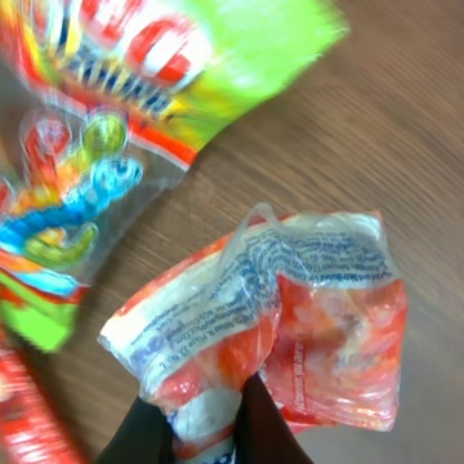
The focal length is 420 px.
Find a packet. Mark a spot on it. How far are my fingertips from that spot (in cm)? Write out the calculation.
Where the fingertips would meet: pixel (206, 384), depth ≈ 9.5 cm
Packet: pixel (279, 307), depth ≈ 8.6 cm
Ahead = object depth − fingertip depth = 8.6 − 9.5 = -0.9 cm
Right of the fingertips ≈ 1.5 cm
Down from the fingertips ≈ -1.9 cm
Total distance = √(ahead² + right² + down²) = √((-0.9)² + 1.5² + (-1.9)²) = 2.6 cm
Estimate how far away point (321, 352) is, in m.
0.089
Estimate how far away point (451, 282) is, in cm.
20.7
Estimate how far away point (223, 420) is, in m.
0.072
